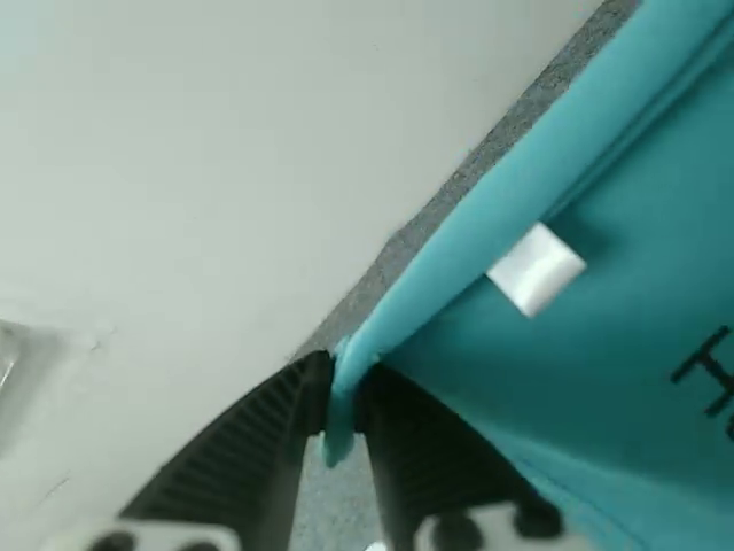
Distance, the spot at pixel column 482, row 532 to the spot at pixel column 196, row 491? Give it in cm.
4.5
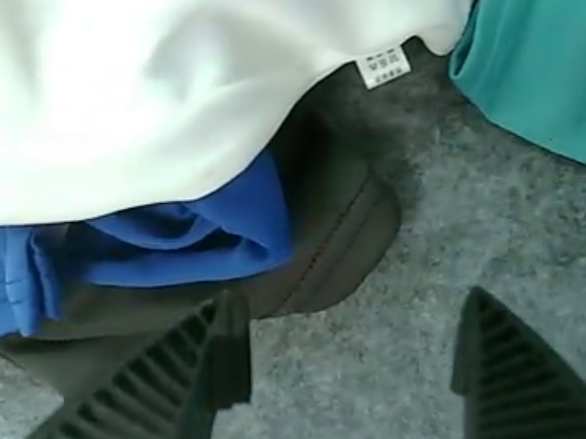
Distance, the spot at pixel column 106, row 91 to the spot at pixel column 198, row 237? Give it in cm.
4.2
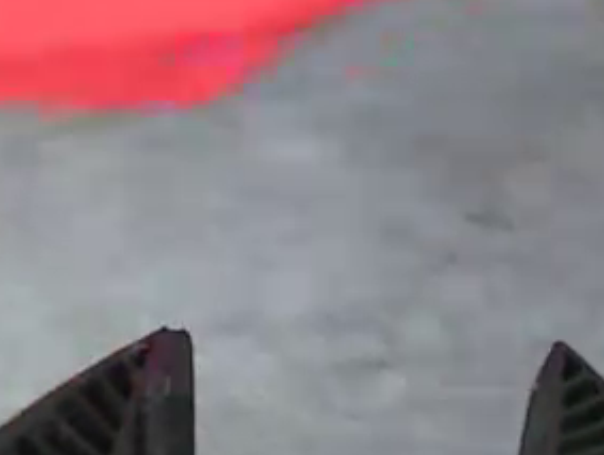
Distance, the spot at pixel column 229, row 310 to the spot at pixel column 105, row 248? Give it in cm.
3.4
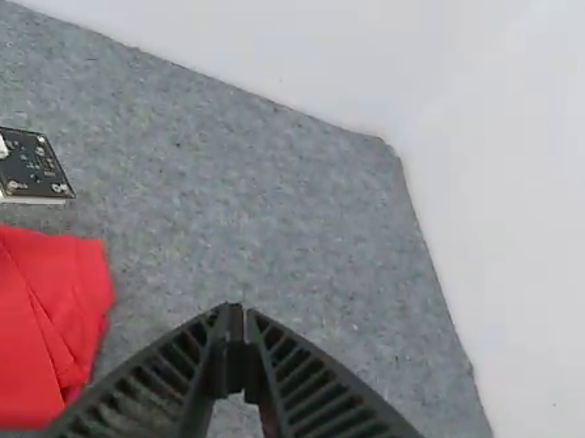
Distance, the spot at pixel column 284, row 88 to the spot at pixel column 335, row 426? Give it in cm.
62.8
